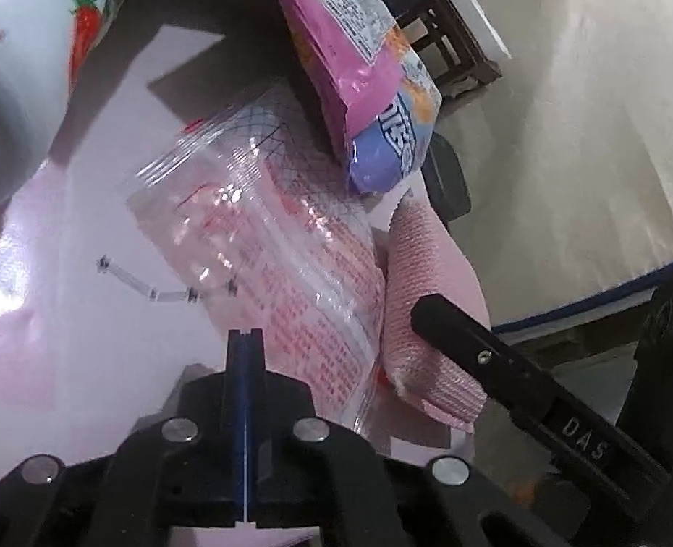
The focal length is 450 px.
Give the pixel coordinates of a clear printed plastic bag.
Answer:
[273, 238]

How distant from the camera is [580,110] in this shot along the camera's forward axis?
1393 millimetres

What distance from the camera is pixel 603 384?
2256 millimetres

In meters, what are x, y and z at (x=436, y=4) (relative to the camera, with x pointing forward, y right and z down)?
(1.342, 0.397, -0.921)

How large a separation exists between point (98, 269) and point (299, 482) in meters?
0.097

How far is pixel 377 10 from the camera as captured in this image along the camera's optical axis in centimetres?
22.3

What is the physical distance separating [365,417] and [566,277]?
56.72 inches

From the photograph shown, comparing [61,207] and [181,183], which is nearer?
[61,207]

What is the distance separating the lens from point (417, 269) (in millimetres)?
212

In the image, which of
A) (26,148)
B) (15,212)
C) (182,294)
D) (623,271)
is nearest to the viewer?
(26,148)

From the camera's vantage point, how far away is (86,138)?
0.138 m

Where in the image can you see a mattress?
[628, 79]

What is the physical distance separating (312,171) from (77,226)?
12.1 cm

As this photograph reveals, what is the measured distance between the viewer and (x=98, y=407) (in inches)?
4.67

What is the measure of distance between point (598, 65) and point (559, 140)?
35.3cm

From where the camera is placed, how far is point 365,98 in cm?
20.1

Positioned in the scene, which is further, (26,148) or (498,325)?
(498,325)

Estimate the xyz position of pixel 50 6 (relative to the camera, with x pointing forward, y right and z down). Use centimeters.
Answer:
(7.1, -6.2, -6.0)

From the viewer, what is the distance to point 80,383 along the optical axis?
0.383ft
